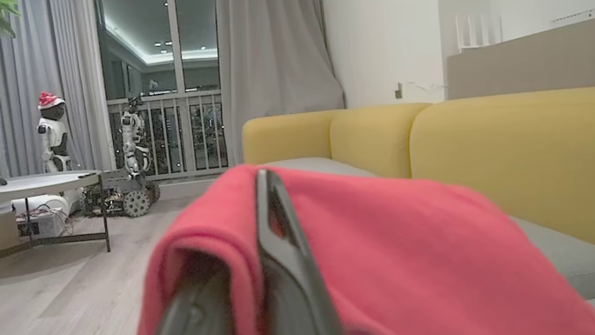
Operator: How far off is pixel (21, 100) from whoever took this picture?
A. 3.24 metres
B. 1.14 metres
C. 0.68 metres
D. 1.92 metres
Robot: A
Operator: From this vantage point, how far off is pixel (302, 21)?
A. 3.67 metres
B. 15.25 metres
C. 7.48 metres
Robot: A
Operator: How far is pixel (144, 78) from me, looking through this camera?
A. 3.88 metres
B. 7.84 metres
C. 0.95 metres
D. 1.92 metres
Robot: A
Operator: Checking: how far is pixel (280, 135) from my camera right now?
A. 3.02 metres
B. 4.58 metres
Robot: A
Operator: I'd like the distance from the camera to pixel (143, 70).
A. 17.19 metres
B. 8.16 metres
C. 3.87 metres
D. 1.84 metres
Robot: C
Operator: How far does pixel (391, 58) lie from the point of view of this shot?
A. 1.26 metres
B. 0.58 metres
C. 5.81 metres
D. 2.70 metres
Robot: D
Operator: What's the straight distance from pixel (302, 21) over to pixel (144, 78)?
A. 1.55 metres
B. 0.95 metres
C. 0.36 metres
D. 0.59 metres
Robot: A
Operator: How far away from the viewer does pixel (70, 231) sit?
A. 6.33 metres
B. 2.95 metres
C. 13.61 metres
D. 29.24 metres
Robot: B
